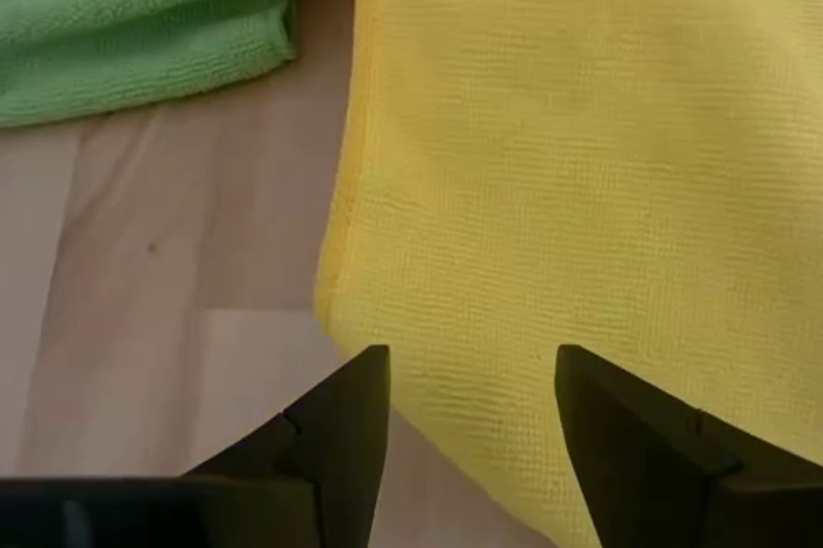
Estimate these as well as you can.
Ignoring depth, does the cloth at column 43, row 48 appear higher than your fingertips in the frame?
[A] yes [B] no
A
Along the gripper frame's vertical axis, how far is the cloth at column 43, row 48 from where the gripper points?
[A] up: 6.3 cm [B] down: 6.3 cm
A
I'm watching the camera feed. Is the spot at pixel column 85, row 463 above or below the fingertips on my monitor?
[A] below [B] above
A
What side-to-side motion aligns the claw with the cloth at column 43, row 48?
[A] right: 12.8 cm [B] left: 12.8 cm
B
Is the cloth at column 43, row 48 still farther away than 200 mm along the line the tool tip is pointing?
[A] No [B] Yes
A
